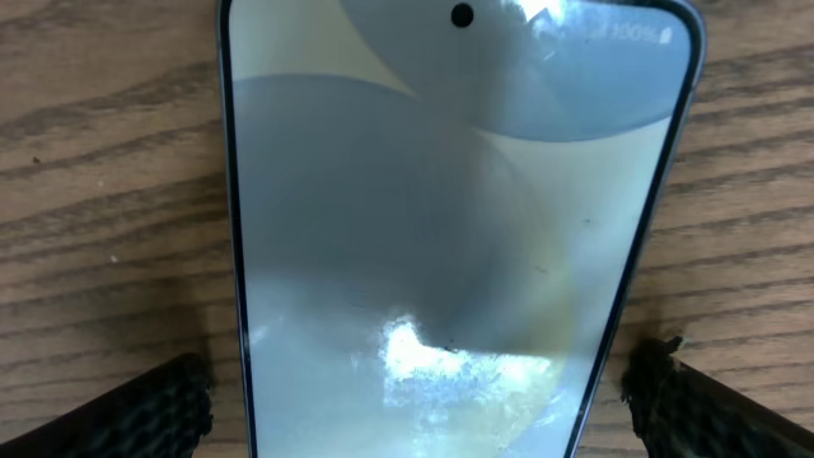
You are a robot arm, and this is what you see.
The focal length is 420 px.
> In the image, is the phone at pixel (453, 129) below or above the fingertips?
above
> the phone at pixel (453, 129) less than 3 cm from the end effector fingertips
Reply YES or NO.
NO
